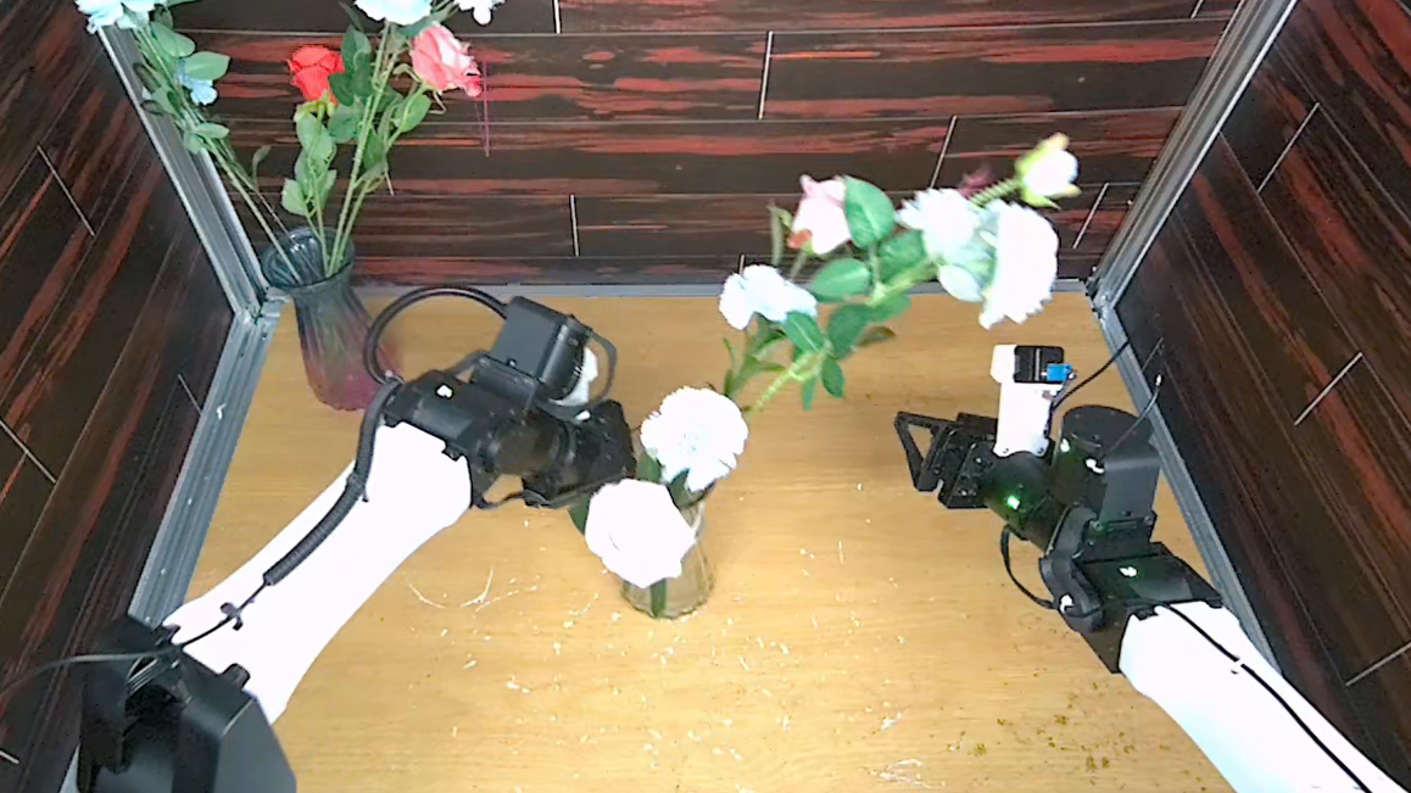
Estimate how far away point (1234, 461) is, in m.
1.002
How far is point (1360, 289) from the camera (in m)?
0.820
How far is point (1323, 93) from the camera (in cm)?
87.0
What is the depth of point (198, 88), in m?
0.918
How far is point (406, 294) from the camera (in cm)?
75.7
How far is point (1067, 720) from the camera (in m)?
0.865
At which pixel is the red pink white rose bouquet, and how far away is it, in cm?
(402, 49), 85.9 cm
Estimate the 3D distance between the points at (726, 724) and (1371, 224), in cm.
74.8
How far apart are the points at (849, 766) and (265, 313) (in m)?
0.934
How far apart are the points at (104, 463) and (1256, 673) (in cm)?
101.4
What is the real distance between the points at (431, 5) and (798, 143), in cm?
45.0
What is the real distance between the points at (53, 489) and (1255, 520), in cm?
123.6
